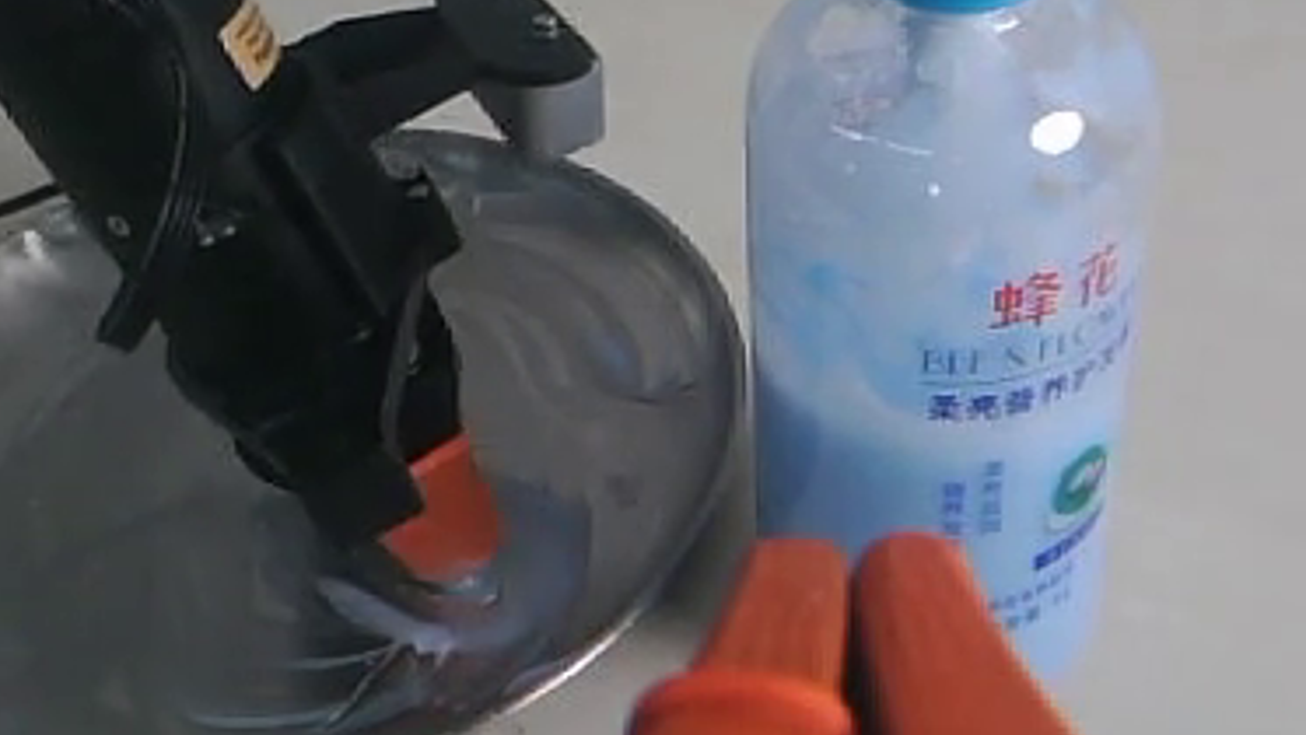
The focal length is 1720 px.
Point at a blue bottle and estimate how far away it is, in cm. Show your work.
Position in the image: (954, 103)
Opposite edges: (751, 103), (1158, 150)
Size in pixels = √((1158 - 751)² + (150 - 103)²) = 410 px
Physical size ≈ 8.6 cm
Distance = focal length × physical size / size in pixels = 1720 × 8.6 / 410 = 36.1 cm
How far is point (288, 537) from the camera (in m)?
0.486
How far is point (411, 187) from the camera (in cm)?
41.1
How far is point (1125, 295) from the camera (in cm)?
37.6
